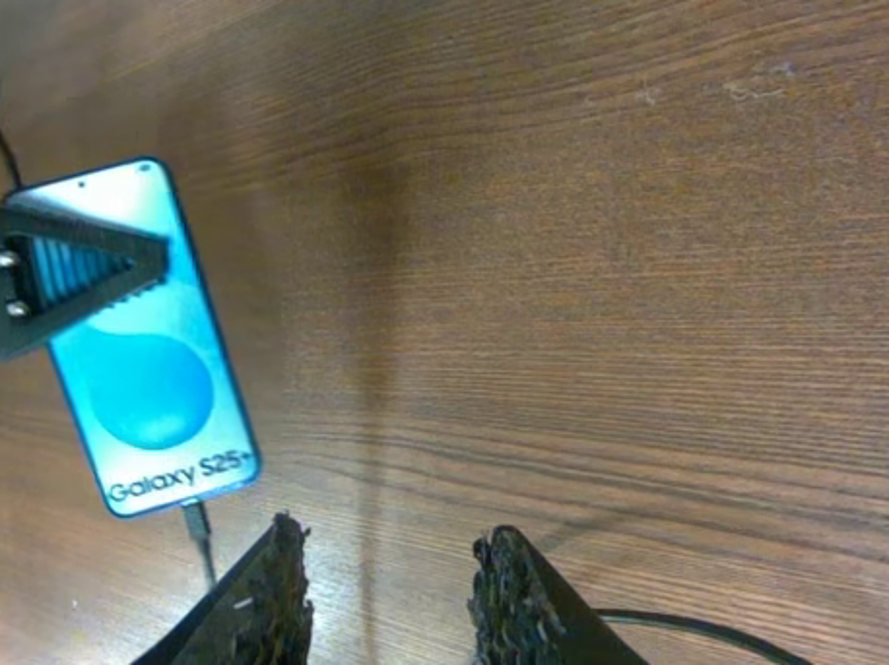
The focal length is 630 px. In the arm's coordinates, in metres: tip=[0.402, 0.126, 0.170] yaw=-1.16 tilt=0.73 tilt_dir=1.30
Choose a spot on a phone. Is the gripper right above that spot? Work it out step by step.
Phone: pixel (140, 359)
Where the gripper would land: (665, 416)
Offset right in the image ~ -0.201 m
Offset up in the image ~ 0.018 m
Image right, in the arm's axes = (cos(yaw), sin(yaw)) = (cos(-1.16), sin(-1.16)) = (0.399, -0.917)
Image up, in the arm's axes = (-sin(yaw), cos(yaw)) = (0.917, 0.399)
Move = offset right * image right + offset up * image up = -0.201 * (0.399, -0.917) + 0.018 * (0.917, 0.399) = (-0.064, 0.191) m
Goal = tip + move = (0.402, 0.126) + (-0.064, 0.191) = (0.338, 0.317) m
Length of the move = sqrt((-0.064)**2 + 0.191**2) = 0.201 m
Lined up (within 0.02 m)? 0.201 >= 0.02, so no
